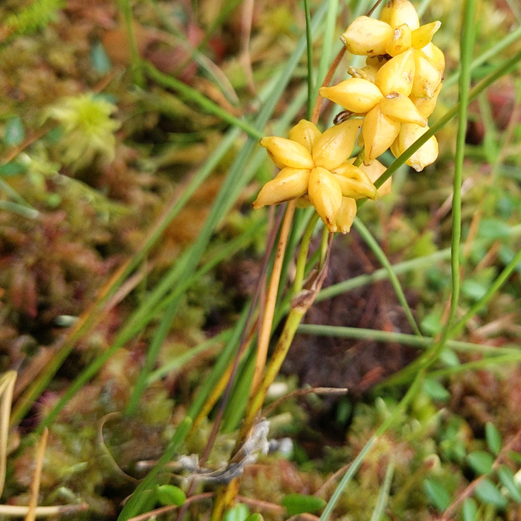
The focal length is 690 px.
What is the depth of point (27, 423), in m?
0.12
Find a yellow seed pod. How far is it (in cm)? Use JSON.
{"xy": [325, 196], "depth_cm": 7.6}
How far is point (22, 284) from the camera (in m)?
0.12
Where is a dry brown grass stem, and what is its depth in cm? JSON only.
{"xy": [271, 301], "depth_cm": 9.8}
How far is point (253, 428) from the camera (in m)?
0.09
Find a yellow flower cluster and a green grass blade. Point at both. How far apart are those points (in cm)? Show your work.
Yellow flower cluster: pixel (374, 118), depth ≈ 7.6 cm
Green grass blade: pixel (465, 103), depth ≈ 7.4 cm
Offset in the image plane ≈ 1.0 cm
Depth offset = 7.6 - 7.4 = 0.2 cm
Straight-line distance = sqrt(offset in the image plane^2 + depth offset^2) = sqrt(1.0^2 + 0.2^2) = 1.0 cm
